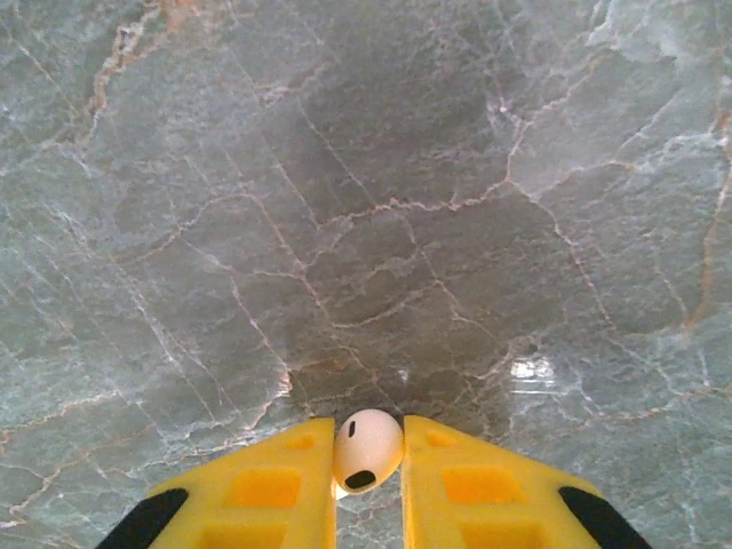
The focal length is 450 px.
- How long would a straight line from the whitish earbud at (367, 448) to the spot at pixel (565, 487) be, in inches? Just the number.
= 1.4
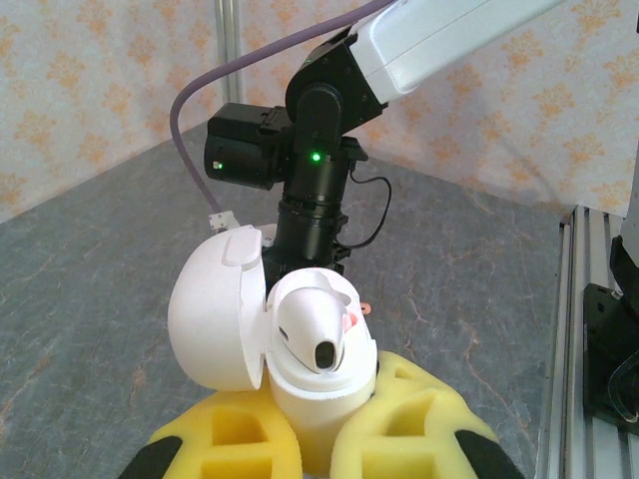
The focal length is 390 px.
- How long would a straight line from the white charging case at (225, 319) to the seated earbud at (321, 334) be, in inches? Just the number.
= 0.6
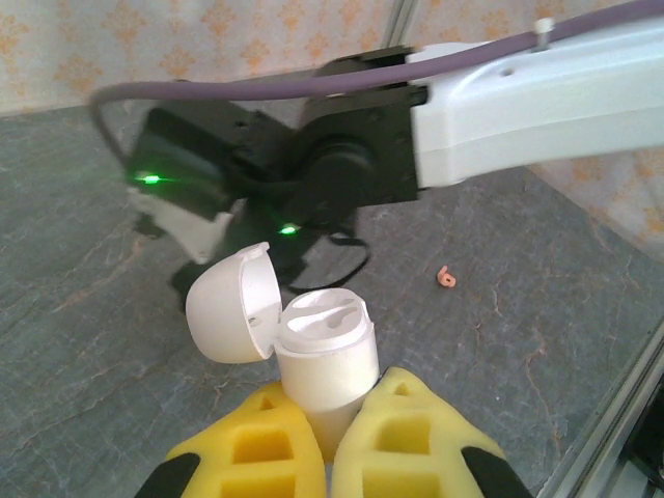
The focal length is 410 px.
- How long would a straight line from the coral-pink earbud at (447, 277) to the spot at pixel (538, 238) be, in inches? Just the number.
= 8.3
